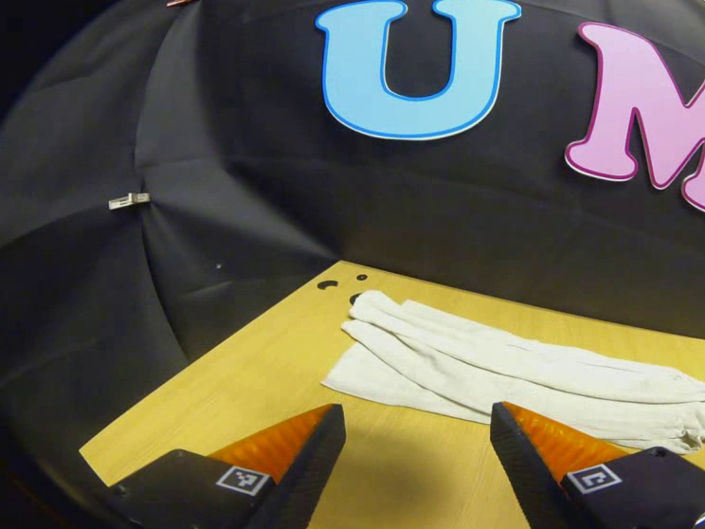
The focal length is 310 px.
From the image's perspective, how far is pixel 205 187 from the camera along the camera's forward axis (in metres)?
0.639

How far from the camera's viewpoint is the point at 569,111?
28.4 centimetres

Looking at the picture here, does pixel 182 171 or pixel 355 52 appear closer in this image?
pixel 355 52

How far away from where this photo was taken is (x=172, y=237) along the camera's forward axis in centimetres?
65.9

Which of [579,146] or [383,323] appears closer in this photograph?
[579,146]

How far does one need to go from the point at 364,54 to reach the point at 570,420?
671 mm

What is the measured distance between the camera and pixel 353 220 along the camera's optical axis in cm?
58.7

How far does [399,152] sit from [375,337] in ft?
1.110

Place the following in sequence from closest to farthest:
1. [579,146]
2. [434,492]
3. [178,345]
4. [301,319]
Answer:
[434,492]
[579,146]
[301,319]
[178,345]

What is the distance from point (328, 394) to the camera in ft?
1.213

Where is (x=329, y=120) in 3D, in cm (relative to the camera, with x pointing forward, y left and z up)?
(47.0, 5.2, 27.8)

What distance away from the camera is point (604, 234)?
351 millimetres

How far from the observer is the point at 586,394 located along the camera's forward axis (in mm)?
293

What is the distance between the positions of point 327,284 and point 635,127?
0.641m

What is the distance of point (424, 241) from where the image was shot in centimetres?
54.2

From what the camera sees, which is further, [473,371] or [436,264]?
[436,264]

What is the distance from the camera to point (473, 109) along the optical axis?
35.2 cm

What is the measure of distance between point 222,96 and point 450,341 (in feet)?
2.396

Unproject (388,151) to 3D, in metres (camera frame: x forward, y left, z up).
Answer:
(0.457, -0.052, 0.208)

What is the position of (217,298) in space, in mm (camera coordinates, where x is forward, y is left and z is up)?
(737, 358, -94)

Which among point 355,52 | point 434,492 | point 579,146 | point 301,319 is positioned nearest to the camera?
point 434,492

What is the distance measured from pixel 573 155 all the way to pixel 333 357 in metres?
0.489

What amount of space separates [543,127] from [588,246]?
0.761 ft
